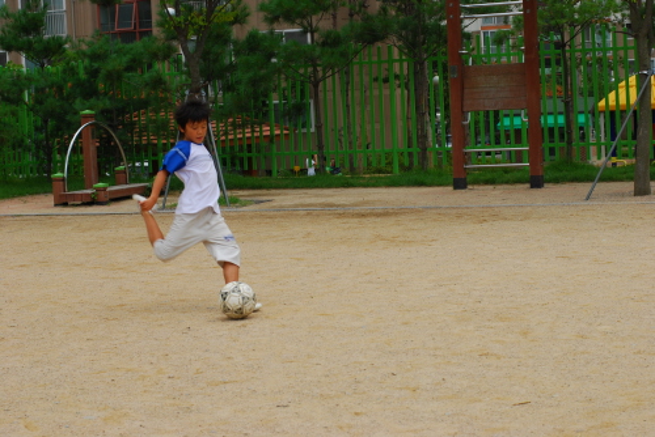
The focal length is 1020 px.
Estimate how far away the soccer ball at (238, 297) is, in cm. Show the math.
Endpoints: (238, 281), (238, 319)
Real size: about 22.6 cm
Size in the image = 319 - 281 = 38 px
Depth = focal length * real size / size in the image = 1020 * 22.6 / 38 = 606.6 cm
